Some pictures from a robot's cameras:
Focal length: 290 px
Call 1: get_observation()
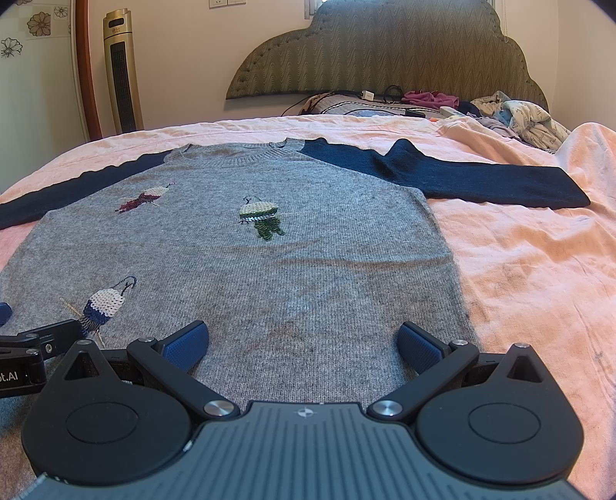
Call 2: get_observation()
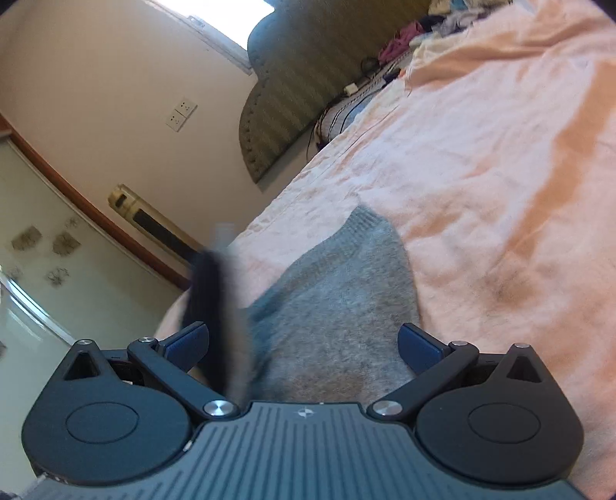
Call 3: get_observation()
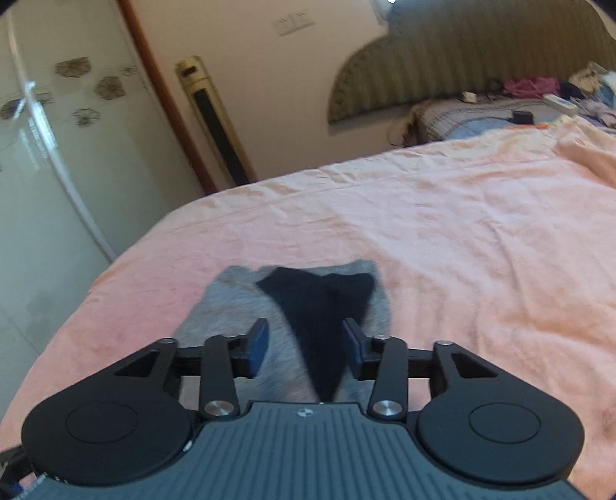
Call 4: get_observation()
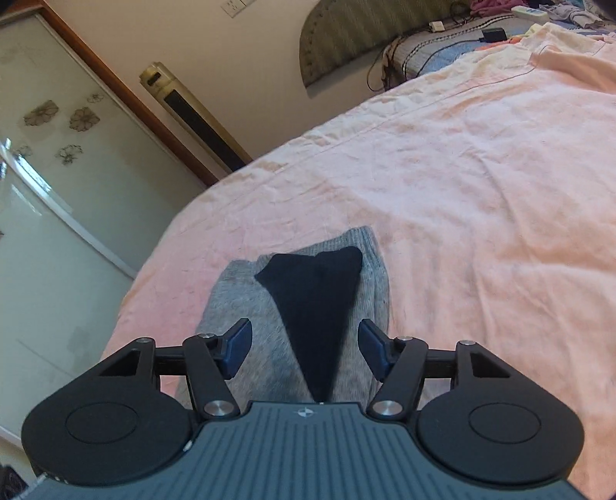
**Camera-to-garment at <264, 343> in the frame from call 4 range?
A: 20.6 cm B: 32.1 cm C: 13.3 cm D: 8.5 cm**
A

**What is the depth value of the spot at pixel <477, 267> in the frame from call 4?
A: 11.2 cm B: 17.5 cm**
B

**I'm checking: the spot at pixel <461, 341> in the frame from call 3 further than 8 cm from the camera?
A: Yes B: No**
A

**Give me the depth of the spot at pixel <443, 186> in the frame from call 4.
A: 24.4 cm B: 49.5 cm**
A

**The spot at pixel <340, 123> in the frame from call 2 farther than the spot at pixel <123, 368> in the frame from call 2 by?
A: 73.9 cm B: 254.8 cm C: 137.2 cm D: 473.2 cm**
A

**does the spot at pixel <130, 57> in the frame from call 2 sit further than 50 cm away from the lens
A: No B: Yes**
B

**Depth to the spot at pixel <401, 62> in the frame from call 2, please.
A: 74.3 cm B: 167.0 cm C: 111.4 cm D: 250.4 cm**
A

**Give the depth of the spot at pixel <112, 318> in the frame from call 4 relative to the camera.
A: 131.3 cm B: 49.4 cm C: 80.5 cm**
C

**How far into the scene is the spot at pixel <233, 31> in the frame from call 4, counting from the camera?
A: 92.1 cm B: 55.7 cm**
A

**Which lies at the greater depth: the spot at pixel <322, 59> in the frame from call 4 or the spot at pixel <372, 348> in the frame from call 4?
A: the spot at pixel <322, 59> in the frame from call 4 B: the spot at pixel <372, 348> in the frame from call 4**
A

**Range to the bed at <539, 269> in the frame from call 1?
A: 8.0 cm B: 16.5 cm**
B

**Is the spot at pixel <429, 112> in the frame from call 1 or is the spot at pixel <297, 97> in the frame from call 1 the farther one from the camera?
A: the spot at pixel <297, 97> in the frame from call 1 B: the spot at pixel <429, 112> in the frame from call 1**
A

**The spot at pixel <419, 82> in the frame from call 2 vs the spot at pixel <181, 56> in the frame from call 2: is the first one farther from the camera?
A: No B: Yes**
A

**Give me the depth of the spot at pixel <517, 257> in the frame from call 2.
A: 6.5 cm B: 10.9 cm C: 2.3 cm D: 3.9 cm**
B

